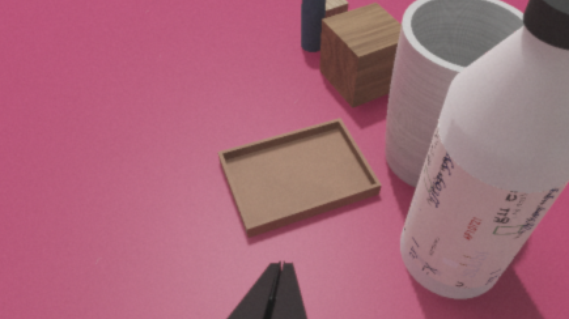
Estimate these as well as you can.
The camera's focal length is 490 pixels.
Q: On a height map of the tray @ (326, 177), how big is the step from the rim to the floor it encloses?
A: 0.8 cm
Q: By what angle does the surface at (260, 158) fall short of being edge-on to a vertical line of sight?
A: 89 deg
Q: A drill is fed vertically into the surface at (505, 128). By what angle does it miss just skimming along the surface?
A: 28 deg
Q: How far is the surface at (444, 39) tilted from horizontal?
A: 89 deg
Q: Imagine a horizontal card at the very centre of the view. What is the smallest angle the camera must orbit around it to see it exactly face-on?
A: 39 deg
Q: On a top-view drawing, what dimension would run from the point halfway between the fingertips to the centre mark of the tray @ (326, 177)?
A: 13.9 cm
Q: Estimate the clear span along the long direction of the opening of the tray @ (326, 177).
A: 8.9 cm
